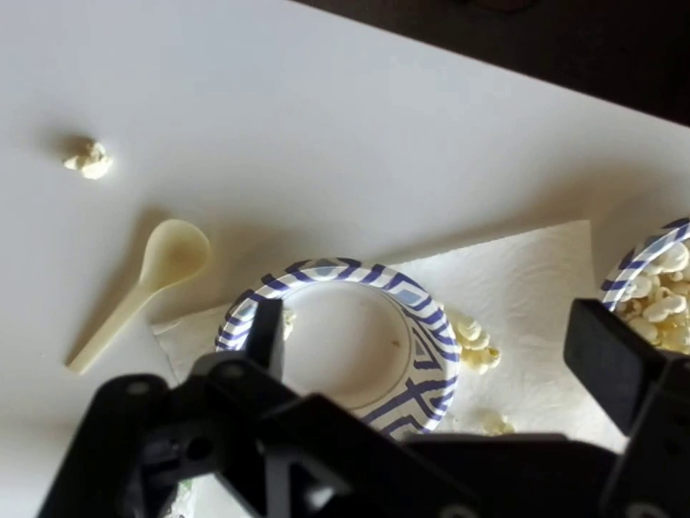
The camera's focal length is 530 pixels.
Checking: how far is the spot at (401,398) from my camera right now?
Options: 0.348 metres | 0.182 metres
0.348 metres
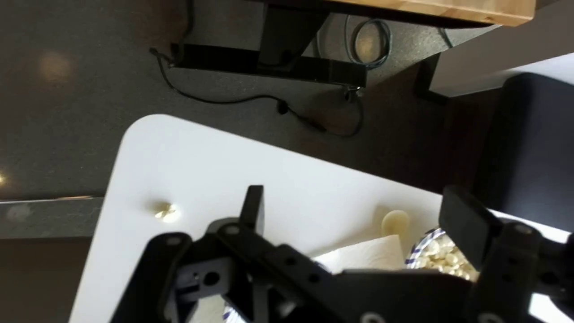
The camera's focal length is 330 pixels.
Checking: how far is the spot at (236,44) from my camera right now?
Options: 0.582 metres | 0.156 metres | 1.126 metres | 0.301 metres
1.126 metres
